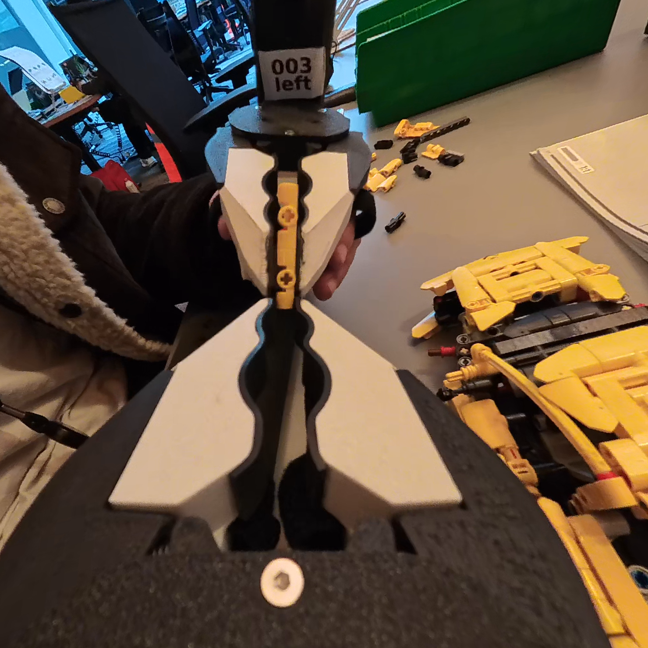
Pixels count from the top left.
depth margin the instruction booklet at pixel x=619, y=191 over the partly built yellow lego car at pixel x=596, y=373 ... 15 centimetres
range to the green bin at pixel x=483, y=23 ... 43 centimetres
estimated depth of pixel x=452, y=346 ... 25 centimetres
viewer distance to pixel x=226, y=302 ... 32 centimetres
